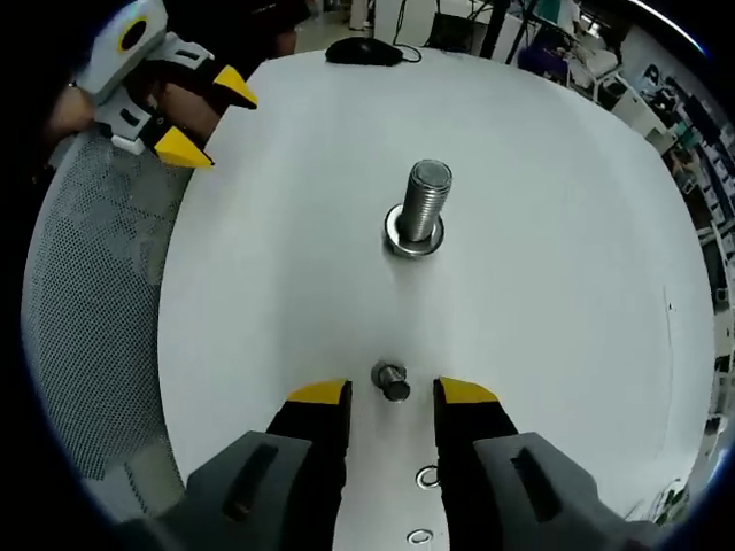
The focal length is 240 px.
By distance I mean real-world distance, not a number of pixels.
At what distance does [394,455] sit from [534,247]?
18.3cm

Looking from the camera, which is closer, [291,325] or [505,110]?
[291,325]

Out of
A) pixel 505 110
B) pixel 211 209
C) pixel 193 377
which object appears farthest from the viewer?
pixel 505 110

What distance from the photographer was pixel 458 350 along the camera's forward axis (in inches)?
5.59

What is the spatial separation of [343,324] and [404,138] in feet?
0.552

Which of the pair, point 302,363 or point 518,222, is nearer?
point 302,363

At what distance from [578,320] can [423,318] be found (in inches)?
5.43

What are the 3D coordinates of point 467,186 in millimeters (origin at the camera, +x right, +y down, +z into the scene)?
(71, -72, 180)

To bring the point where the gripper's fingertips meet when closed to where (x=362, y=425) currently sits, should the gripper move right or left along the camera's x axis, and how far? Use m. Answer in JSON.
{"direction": "left", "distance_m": 0.023}

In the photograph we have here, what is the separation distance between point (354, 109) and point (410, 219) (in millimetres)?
169

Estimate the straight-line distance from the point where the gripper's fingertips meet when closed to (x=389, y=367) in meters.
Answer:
0.008

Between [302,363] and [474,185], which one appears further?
[474,185]

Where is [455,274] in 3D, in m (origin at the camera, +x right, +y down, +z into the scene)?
(0.049, 0.000, 0.157)

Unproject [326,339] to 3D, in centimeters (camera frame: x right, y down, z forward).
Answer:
(-3.3, 3.9, 14.1)

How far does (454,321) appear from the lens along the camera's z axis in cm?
14.7

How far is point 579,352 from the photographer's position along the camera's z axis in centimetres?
14.1

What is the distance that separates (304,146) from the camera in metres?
0.189

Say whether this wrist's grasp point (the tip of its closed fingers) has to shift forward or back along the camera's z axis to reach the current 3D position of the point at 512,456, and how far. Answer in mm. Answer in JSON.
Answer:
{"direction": "back", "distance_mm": 87}

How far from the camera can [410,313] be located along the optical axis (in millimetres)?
148

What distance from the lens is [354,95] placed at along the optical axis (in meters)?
0.218

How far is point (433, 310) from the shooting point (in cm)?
14.9

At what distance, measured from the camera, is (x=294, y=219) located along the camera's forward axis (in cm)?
16.5

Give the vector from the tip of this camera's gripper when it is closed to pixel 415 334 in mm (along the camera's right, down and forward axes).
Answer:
(9, -19, 17)

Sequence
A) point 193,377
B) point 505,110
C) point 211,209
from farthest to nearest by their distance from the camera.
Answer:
point 505,110 → point 211,209 → point 193,377

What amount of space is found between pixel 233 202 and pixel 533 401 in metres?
0.280

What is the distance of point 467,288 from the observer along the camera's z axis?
154 millimetres

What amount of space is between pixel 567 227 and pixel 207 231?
321 millimetres
